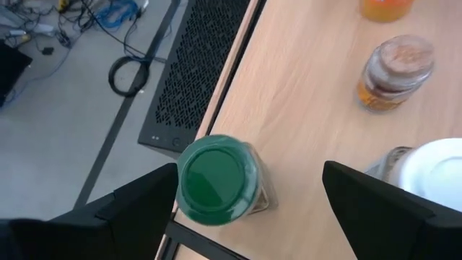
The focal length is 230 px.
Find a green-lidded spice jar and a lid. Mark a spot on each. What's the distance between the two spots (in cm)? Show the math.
Green-lidded spice jar: pixel (225, 188), depth: about 10.8 cm
Lid: pixel (430, 176), depth: about 9.0 cm
Gap in the image plane: about 8.1 cm
Depth gap = 10.8 - 9.0 = 1.8 cm
Straight-line distance = sqrt(gap in the image plane^2 + depth gap^2) = sqrt(8.1^2 + 1.8^2) = 8.3 cm
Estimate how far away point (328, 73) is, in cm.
22.6
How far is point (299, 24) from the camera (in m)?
0.250
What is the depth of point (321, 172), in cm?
20.1
